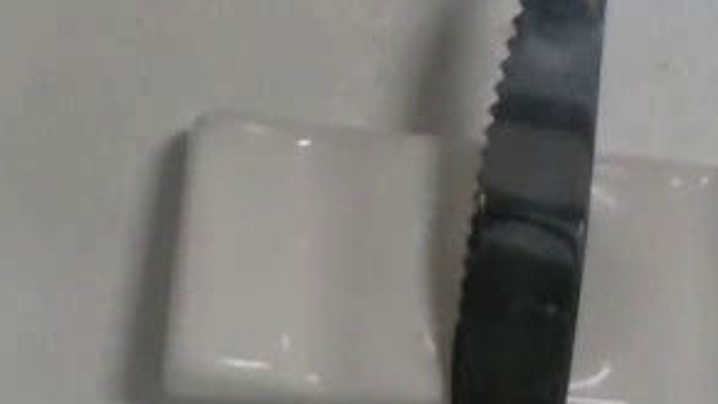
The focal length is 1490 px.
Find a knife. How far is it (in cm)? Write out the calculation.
Position in the image: (536, 176)
Edge pixels: (457, 331), (572, 345)
Size in pixels = sqrt((572 - 457)^2 + (345 - 331)^2) = 116 px
Actual size: about 1.6 cm
Depth = focal length * actual size / size in pixels = 1490 * 1.6 / 116 = 20.6 cm
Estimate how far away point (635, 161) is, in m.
0.214
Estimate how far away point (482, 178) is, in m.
0.203
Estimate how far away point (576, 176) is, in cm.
20.4
